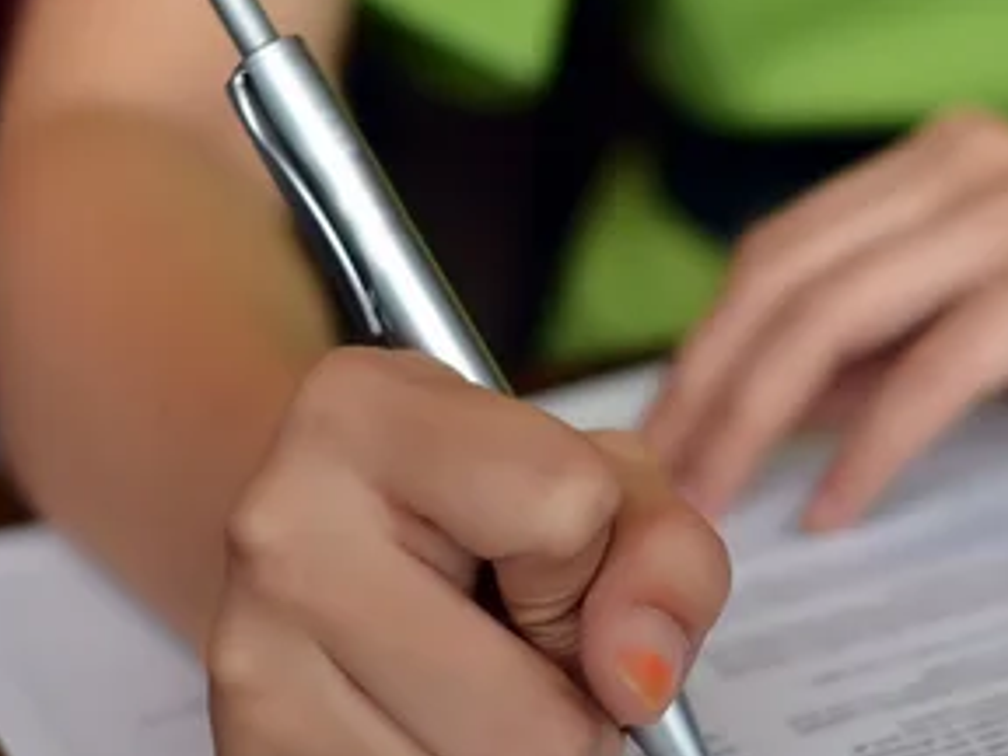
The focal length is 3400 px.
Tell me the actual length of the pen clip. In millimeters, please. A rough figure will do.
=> 40
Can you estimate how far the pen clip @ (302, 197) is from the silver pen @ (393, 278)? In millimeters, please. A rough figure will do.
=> 17
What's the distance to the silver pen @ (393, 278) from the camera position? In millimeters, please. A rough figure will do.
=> 453
